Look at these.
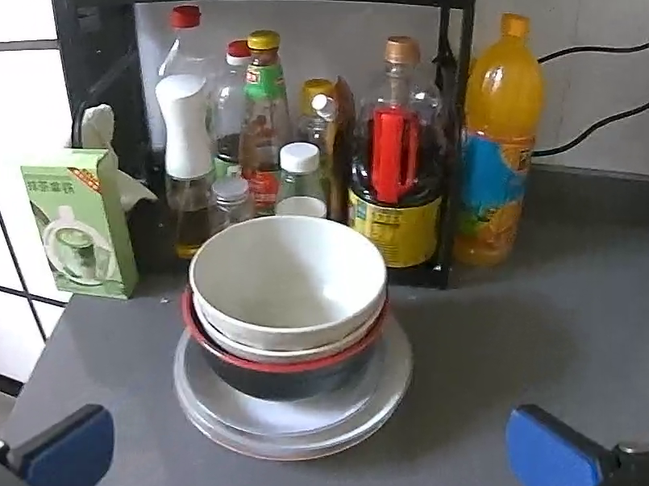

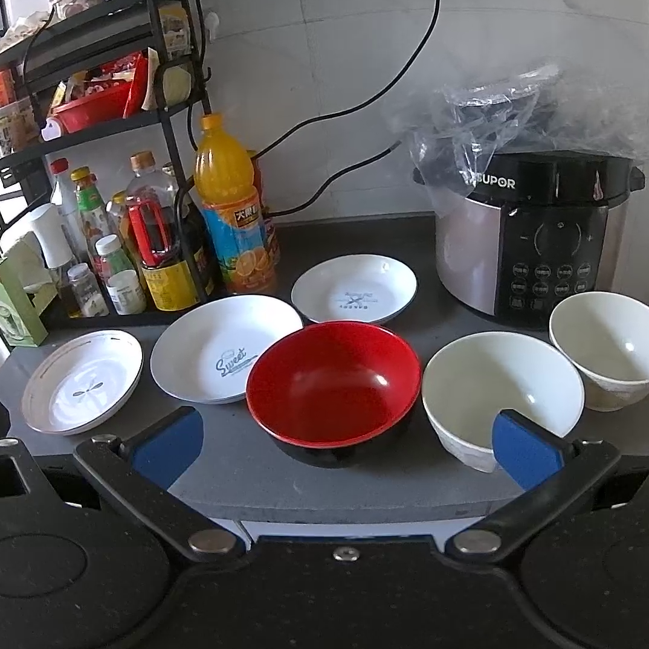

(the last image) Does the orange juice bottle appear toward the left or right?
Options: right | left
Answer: left
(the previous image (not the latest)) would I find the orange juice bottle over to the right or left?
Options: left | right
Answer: right
